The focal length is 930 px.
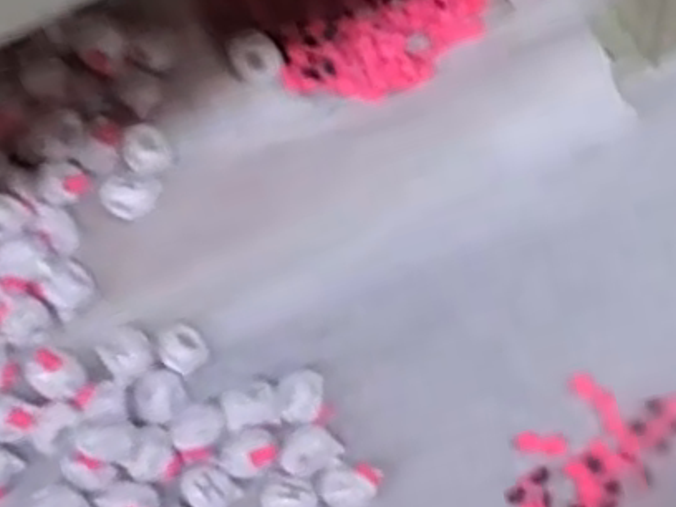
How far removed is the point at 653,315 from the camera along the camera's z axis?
1.418 ft

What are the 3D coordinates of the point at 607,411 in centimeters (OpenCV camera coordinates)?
(12.6, 7.4, 42.4)

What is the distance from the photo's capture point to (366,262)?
0.466 metres

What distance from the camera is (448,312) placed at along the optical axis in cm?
45.6

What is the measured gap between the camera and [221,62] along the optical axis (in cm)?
48.6

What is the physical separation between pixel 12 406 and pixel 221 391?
9.1 cm

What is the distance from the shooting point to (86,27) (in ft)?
1.578

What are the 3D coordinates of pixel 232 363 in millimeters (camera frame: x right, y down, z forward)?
(-48, 53, 461)

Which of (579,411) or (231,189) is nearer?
(579,411)

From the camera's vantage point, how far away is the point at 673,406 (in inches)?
16.47

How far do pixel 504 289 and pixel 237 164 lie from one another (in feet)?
0.463

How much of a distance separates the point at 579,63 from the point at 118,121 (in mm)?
223

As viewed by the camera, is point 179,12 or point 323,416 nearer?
point 323,416

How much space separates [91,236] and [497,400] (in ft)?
0.673

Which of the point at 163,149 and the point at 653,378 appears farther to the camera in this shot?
the point at 163,149

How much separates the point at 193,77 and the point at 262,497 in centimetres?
20.5

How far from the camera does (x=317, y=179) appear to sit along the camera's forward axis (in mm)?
473

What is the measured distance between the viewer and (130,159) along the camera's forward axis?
1.564ft

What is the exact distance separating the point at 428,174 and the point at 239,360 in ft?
0.417

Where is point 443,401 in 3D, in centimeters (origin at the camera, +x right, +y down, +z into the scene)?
(5.0, 7.1, 44.6)

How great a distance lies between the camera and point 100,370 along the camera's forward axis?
461 millimetres
